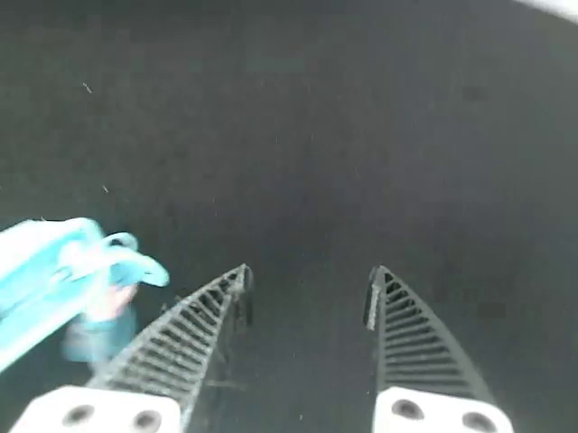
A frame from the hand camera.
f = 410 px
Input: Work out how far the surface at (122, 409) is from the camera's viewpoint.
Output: 7.4 cm.
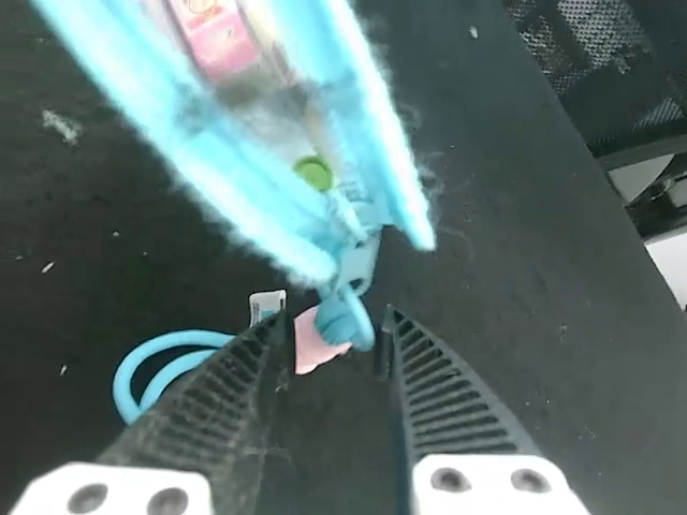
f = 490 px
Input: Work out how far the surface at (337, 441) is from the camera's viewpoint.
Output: 22.5 cm.
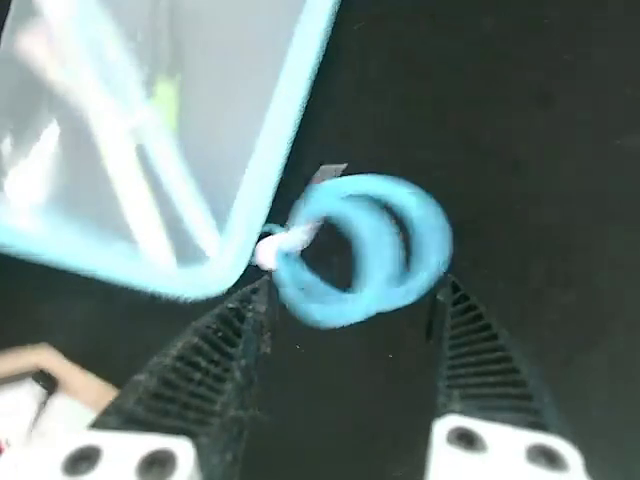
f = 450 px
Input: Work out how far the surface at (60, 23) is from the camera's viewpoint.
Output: 20.3 cm.
